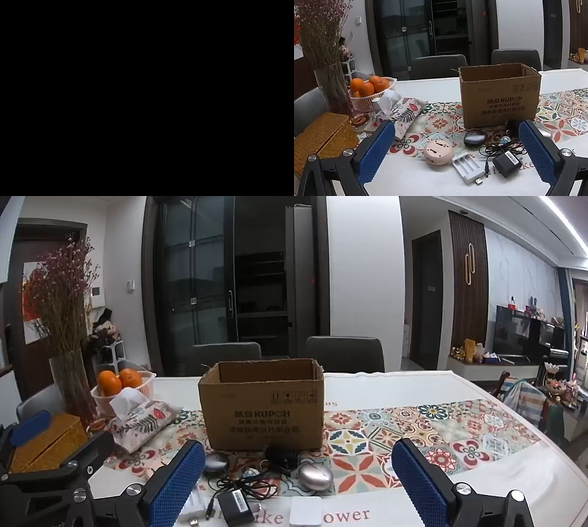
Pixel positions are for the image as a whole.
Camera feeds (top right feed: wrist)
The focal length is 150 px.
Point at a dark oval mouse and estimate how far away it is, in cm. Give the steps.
Position in the image: (474, 137)
Edges: (463, 138), (486, 137)
Apparent size = sqrt((486 - 463)^2 + (138 - 137)^2) = 23 px
Physical size: about 5.7 cm
Depth = focal length * physical size / apparent size = 150 * 5.7 / 23 = 37.2 cm
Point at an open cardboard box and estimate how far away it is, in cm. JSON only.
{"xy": [500, 98], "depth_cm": 39.0}
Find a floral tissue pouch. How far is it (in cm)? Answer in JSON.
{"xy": [404, 111], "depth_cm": 44.7}
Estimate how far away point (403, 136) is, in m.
0.381
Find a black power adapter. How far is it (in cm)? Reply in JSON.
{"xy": [507, 160], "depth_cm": 26.6}
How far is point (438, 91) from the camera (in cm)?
70.6
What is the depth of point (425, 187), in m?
0.249
